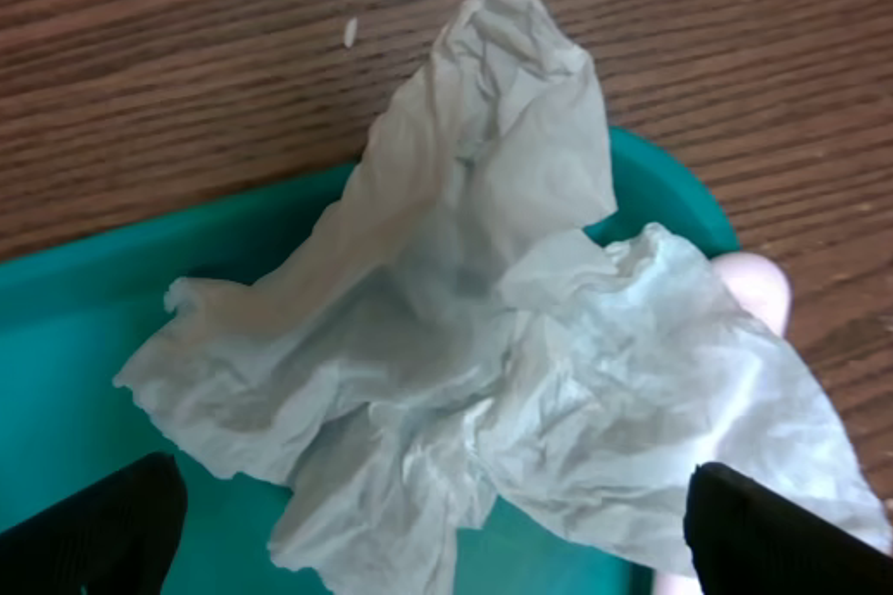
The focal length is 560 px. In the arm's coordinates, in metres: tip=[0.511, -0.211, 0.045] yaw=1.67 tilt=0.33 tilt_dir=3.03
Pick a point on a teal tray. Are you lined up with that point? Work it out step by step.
Teal tray: at (12, 428)
Where the gripper would land: (427, 431)
Offset right in the image ~ -0.097 m
Offset up in the image ~ -0.006 m
Image right, in the arm's axes = (cos(yaw), sin(yaw)) = (cos(1.67), sin(1.67)) = (-0.099, 0.995)
Image up, in the arm's axes = (-sin(yaw), cos(yaw)) = (-0.995, -0.099)
Move = offset right * image right + offset up * image up = -0.097 * (-0.099, 0.995) + (-0.006) * (-0.995, -0.099) = (0.016, -0.096) m
Goal = tip + move = (0.511, -0.211) + (0.016, -0.096) = (0.527, -0.307) m
Length of the move = sqrt(0.016**2 + (-0.096)**2) = 0.097 m
Lined up (within 0.02 m)? 0.097 >= 0.02, so no
